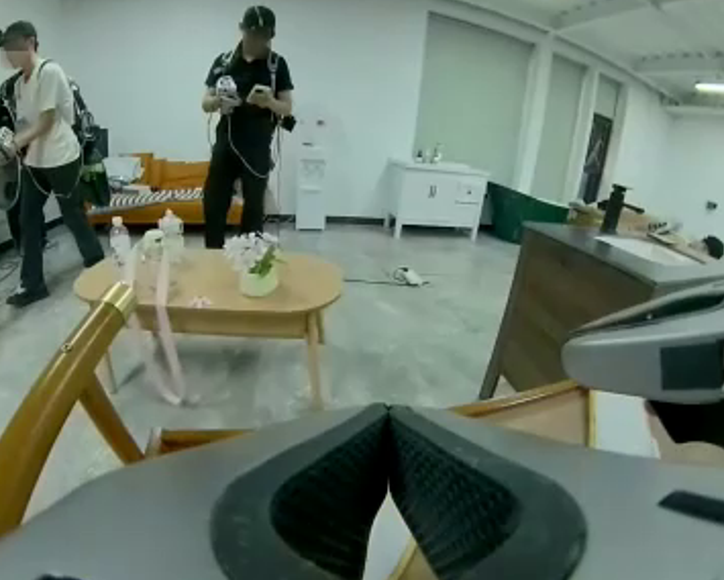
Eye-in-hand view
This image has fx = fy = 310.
**Question:** What's the z-distance of the dark counter from the camera? Tell me briefly.
**Answer:** Around 68 centimetres.

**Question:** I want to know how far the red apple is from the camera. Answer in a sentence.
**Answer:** This image doesn't seem to have a red apple in it.

